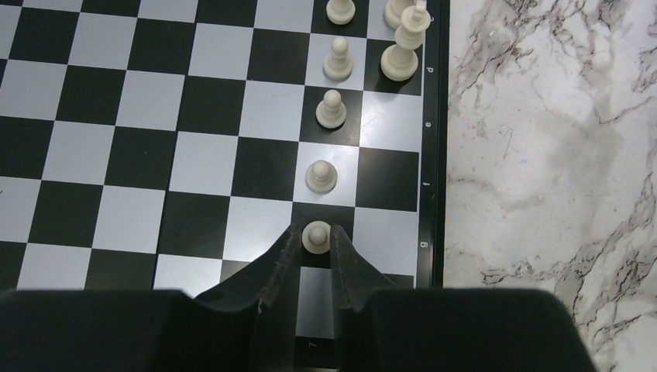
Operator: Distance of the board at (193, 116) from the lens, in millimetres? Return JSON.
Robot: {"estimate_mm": 175}
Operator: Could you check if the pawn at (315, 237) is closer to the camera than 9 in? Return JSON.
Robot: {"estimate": true}
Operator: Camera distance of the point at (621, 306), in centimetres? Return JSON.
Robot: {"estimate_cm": 18.2}
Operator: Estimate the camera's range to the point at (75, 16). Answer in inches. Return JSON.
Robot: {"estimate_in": 7.2}
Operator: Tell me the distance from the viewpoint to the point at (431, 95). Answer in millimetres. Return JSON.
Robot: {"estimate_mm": 181}
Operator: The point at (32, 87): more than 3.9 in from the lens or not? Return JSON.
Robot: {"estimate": true}
